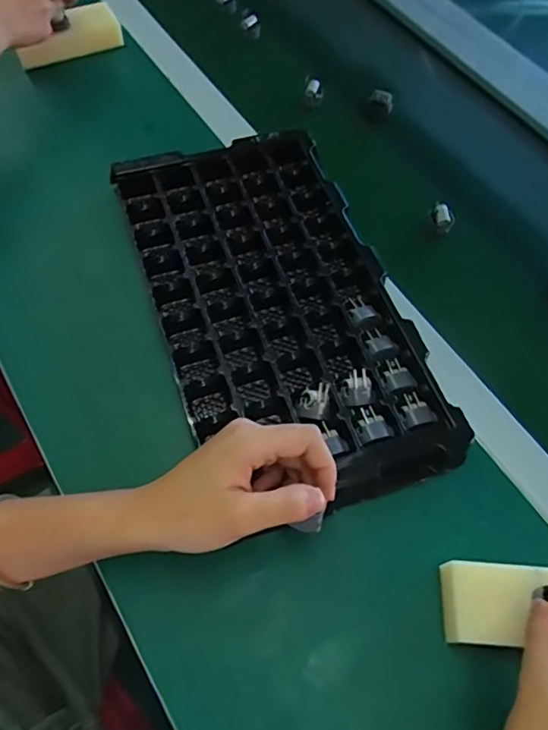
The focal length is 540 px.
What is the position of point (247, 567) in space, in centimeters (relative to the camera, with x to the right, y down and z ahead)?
(-1.9, 14.4, 38.4)

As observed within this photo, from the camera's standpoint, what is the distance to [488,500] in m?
0.410

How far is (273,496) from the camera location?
0.319 metres

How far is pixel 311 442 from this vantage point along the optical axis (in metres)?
0.333

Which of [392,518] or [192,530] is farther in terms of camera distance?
[392,518]

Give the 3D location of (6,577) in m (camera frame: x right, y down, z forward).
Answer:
(-0.171, 0.136, 0.345)

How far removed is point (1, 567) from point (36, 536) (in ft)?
0.111

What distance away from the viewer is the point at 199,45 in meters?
1.031

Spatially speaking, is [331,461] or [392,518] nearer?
[331,461]

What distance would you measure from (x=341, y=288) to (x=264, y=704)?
330mm

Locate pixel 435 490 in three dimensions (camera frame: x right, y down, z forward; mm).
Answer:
(124, 97, 416)

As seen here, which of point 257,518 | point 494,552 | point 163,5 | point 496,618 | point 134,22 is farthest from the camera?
point 163,5

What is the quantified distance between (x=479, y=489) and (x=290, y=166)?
35.9cm

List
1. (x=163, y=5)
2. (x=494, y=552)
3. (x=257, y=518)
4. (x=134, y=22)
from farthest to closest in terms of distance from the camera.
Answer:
(x=163, y=5) → (x=134, y=22) → (x=494, y=552) → (x=257, y=518)

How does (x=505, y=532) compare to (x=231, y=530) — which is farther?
(x=505, y=532)

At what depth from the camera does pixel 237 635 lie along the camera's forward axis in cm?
36.3

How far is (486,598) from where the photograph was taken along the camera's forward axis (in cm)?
35.8

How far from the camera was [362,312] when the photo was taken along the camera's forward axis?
1.515ft

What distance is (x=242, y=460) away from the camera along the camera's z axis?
0.323m

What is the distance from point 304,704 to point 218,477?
16.1 centimetres

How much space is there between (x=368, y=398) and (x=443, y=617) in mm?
162

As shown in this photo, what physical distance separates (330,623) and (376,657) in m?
0.036

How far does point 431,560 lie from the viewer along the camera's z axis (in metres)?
0.391
